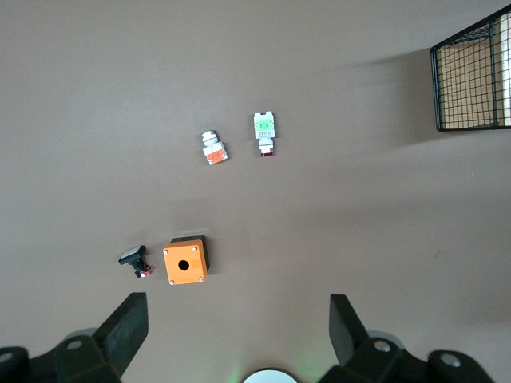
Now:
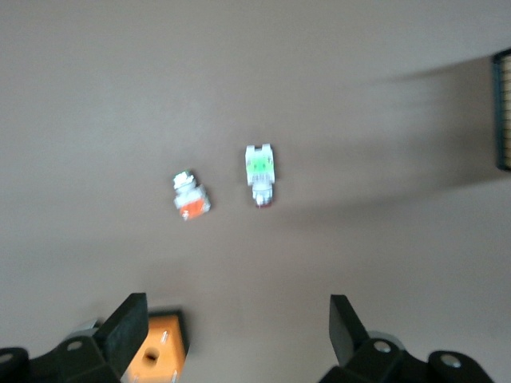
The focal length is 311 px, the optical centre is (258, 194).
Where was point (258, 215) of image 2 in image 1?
[263, 163]
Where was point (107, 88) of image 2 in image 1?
[155, 69]
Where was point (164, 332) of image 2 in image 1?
[193, 248]
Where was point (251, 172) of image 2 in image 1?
[258, 130]
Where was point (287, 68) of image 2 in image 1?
[285, 56]
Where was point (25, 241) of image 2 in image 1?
[91, 183]
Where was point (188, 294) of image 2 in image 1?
[209, 224]
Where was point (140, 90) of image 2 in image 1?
[179, 71]
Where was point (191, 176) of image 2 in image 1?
[214, 134]
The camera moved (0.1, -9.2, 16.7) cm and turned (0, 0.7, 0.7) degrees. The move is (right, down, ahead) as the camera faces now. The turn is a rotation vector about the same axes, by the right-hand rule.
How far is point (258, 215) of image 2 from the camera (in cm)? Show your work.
In image 1: (263, 163)
Lens distortion: small
Without the rotation = (263, 163) rotated by (0, -0.7, -0.7) degrees = (259, 163)
Disparity in y = 163 - 215 = -52 px
Pixels from centre = 163 - 194 = -31 px
Depth = (focal length * move down - pixels from centre * move ahead) / disparity = (311 * (-9.2) - (-31) * 16.7) / (-52) = (-2861.2 - (-517.7)) / (-52) = -2343.5 / (-52) = 45.1 cm
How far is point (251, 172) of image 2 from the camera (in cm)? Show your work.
In image 1: (258, 130)
Lens distortion: small
Without the rotation = (258, 130) rotated by (0, -0.7, -0.7) degrees = (253, 130)
Disparity in y = 130 - 172 = -42 px
Pixels from centre = 130 - 194 = -64 px
Depth = (focal length * move down - pixels from centre * move ahead) / disparity = (311 * (-9.2) - (-64) * 16.7) / (-42) = (-2861.2 - (-1068.8)) / (-42) = -1792.4 / (-42) = 42.7 cm
